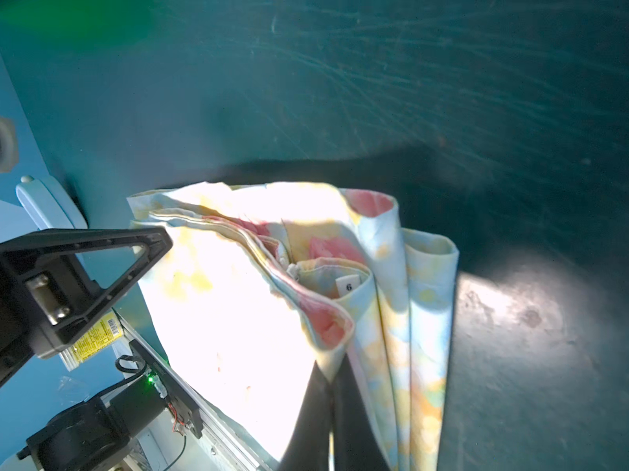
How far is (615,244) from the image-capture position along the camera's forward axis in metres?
0.071

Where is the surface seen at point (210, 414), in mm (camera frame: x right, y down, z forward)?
(-138, 222, 362)

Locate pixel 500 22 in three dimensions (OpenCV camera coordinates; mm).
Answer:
(51, -55, 69)

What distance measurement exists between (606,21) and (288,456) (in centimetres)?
12.2

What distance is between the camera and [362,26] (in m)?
0.090

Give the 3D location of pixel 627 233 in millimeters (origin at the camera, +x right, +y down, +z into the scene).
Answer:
(85, 0, 69)

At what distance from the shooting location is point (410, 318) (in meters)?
0.104

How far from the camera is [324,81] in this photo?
105mm

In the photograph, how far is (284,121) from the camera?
4.86 inches

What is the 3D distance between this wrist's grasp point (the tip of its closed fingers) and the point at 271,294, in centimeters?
4.7

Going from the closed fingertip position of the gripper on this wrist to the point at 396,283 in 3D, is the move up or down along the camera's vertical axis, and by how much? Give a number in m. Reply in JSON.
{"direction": "up", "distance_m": 0.031}

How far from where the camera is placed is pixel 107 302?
6.39 inches

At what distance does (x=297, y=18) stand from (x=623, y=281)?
136 millimetres

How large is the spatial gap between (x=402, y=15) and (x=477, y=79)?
0.100ft

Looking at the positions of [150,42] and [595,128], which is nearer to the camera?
[595,128]

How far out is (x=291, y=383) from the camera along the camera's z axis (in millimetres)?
152

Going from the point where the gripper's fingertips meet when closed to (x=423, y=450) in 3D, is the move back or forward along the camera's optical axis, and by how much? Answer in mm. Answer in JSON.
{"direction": "forward", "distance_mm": 30}

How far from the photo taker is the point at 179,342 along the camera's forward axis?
23.5 cm

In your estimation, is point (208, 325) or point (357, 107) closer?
point (357, 107)

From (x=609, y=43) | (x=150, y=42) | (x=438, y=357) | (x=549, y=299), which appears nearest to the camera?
(x=609, y=43)

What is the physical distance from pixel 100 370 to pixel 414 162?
0.916m

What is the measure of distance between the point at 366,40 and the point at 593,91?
66 millimetres

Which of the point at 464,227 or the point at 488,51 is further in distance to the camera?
the point at 464,227

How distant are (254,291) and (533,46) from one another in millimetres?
141

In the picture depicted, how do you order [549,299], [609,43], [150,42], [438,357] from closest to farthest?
[609,43]
[549,299]
[438,357]
[150,42]

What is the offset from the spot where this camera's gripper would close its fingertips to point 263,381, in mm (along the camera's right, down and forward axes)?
(-37, 41, 80)

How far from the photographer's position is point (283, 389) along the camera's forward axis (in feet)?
0.531
